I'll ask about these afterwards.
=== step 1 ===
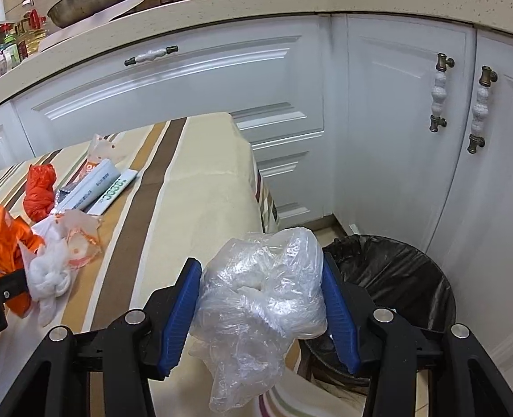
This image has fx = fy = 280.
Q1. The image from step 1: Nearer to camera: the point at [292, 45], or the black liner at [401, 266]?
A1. The black liner at [401, 266]

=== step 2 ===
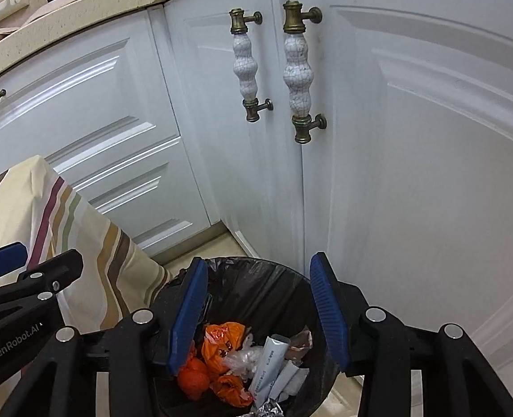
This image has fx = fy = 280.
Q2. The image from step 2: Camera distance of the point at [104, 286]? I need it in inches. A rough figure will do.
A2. About 13 in

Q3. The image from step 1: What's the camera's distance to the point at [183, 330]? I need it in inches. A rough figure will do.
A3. About 3 in

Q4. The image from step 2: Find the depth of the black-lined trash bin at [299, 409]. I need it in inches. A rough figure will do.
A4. About 11 in

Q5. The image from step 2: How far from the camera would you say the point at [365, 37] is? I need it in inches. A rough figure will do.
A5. About 6 in

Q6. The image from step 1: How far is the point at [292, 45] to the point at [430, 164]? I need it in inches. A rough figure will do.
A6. About 16 in

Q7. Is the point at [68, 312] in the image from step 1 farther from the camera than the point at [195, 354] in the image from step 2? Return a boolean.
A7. False

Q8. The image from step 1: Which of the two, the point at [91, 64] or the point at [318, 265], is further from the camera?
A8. The point at [91, 64]

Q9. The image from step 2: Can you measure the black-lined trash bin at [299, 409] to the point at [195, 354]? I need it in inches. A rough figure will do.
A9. About 7 in

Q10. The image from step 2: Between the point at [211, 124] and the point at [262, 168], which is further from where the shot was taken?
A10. The point at [211, 124]

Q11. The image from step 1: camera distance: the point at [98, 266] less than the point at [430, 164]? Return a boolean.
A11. True

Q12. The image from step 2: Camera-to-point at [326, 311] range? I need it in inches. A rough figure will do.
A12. About 4 in

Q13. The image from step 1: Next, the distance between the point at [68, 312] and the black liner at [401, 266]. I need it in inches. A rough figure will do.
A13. About 20 in

